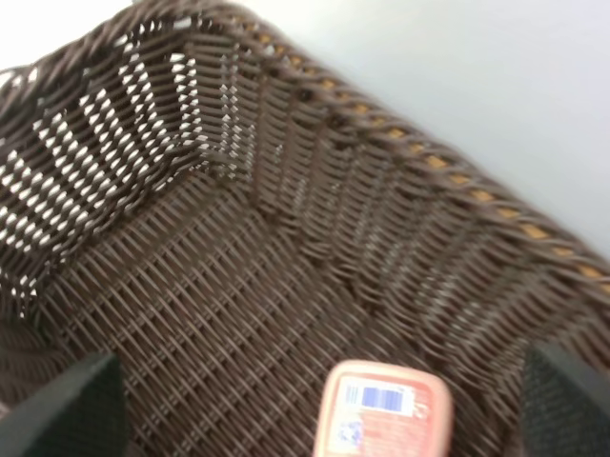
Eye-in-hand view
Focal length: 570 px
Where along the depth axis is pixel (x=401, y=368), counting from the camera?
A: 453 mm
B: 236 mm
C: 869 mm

B: 236 mm

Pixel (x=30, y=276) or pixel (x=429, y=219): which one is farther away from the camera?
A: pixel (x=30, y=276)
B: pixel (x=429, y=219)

A: pixel (x=30, y=276)

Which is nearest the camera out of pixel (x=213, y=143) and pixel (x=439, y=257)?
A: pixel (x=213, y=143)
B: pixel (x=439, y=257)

B: pixel (x=439, y=257)

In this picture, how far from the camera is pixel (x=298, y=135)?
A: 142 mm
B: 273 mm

B: 273 mm

